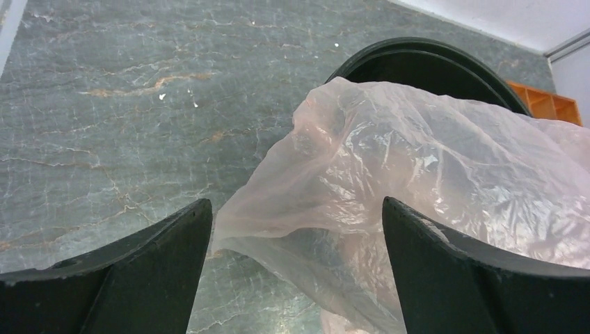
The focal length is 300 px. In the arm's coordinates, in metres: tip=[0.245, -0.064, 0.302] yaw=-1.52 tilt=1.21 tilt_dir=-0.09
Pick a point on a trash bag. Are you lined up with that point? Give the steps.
Trash bag: at (426, 163)
Where the gripper would land if lowered vertically: (285, 211)
Offset right in the image ≈ 0.066 m
Offset up in the image ≈ 0.022 m
Image right, in the arm's axes = (cos(yaw), sin(yaw)) = (cos(-1.52), sin(-1.52)) = (0.051, -0.999)
Image up, in the arm's axes = (-sin(yaw), cos(yaw)) = (0.999, 0.051)
Move = offset right * image right + offset up * image up = 0.066 * (0.051, -0.999) + 0.022 * (0.999, 0.051) = (0.025, -0.065) m
Goal = tip + move = (0.245, -0.064) + (0.025, -0.065) = (0.270, -0.129) m
Length of the move = sqrt(0.025^2 + (-0.065)^2) = 0.070 m
Lined up (within 0.02 m)? 0.070 >= 0.02, so no
